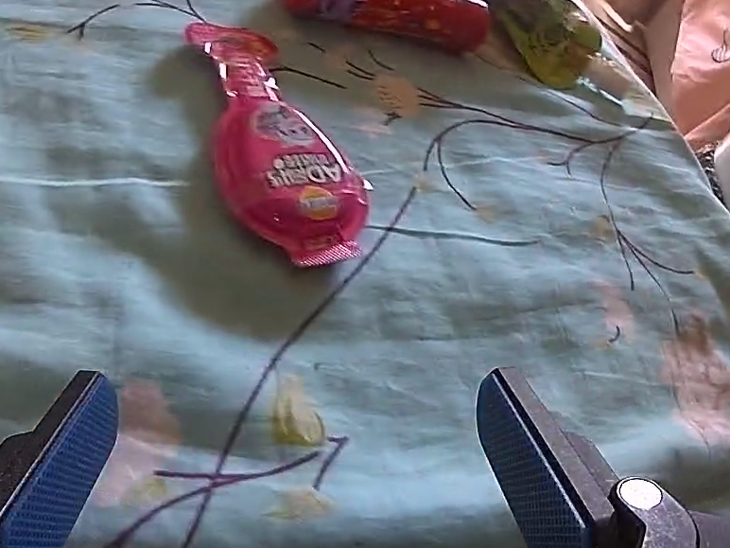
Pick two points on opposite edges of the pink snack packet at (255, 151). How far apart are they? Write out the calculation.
Actual span ≈ 3.5 cm
Edge pixels: (216, 179), (306, 116)
Span in the image = √((306 - 216)² + (179 - 116)²) = 110 px
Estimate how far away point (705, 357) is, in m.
0.198
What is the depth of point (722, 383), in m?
0.189
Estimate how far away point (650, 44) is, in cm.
166.0
